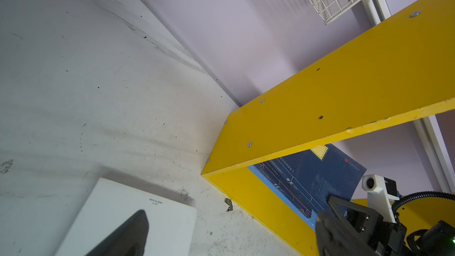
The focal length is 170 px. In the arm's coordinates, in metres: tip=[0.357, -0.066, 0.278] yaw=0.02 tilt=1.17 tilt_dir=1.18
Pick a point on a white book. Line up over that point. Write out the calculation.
White book: at (114, 200)
Going straight down, the gripper lands at: (112, 230)
Gap right in the image ≈ -0.012 m
Gap up in the image ≈ 0.035 m
Image right, in the arm's axes = (cos(yaw), sin(yaw)) = (cos(0.02), sin(0.02)) = (1.000, 0.020)
Image up, in the arm's axes = (-sin(yaw), cos(yaw)) = (-0.020, 1.000)
Move = gap right * image right + gap up * image up = -0.012 * (1.000, 0.020) + 0.035 * (-0.020, 1.000) = (-0.013, 0.035) m
Goal = tip + move = (0.357, -0.066) + (-0.013, 0.035) = (0.344, -0.031) m
Length of the move = sqrt((-0.013)^2 + 0.035^2) = 0.037 m
Lined up before the move (within 0.02 m)? 0.037 >= 0.02, so no
